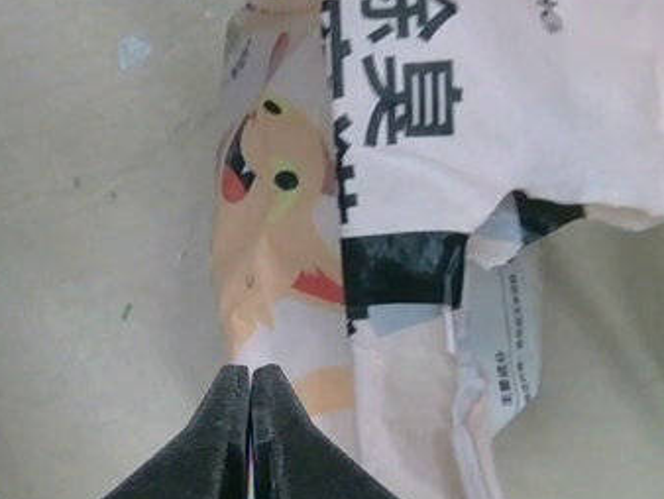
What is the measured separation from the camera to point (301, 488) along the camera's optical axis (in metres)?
0.085

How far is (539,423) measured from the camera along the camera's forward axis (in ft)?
1.141

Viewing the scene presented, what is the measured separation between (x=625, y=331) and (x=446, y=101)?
0.650 feet

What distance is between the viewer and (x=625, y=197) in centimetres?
20.3

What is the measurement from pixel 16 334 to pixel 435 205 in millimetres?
259

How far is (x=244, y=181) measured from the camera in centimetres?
27.1

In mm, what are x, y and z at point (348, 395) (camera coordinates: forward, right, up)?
(243, 5, -46)

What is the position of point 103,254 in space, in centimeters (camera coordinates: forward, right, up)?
(37.1, -11.2, -0.2)

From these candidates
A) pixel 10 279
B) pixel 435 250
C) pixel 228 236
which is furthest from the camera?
pixel 10 279

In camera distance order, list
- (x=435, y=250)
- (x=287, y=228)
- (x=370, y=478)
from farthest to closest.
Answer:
1. (x=287, y=228)
2. (x=435, y=250)
3. (x=370, y=478)

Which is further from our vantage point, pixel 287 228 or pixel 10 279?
pixel 10 279

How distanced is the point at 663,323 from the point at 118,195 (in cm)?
25.7

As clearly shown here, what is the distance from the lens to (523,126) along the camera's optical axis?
0.199 metres

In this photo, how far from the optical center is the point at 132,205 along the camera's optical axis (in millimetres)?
372

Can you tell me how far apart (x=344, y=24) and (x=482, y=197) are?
5.4 centimetres

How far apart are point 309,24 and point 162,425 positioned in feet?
0.671

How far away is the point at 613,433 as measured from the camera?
34.5 cm

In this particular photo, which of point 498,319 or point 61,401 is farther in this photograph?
point 61,401

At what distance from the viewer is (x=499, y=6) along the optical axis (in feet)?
0.676

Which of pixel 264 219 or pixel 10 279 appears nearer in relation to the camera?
pixel 264 219

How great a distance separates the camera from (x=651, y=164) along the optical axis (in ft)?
0.684

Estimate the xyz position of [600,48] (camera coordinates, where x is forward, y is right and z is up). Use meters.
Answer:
(0.214, 0.070, 0.053)

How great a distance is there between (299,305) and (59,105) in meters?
0.205
